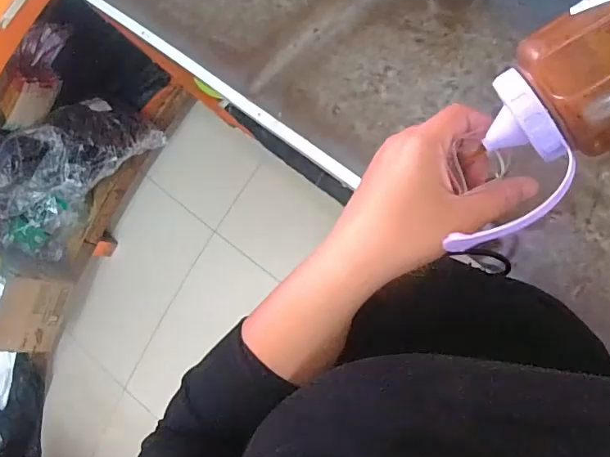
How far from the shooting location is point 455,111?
30.0cm

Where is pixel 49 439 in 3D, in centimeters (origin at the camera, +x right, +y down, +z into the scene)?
(-96.2, 70.0, 154.1)

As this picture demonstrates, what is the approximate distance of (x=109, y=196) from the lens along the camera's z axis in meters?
1.392

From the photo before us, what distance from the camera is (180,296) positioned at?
1509 mm

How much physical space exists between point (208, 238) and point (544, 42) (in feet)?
4.341

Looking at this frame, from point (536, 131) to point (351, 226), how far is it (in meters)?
0.120

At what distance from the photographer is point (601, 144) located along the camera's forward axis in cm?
25.0

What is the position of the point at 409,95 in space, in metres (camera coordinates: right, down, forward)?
(0.110, -0.149, 0.541)

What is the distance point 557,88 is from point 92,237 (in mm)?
1429

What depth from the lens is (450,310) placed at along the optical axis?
498 millimetres

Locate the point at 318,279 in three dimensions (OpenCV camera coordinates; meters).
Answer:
(0.008, 0.031, 0.304)

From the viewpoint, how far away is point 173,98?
138.2 centimetres

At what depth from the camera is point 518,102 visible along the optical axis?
10.06 inches

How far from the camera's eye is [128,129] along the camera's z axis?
1.287 metres

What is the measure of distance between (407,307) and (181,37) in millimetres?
453

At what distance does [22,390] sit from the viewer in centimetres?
143.5
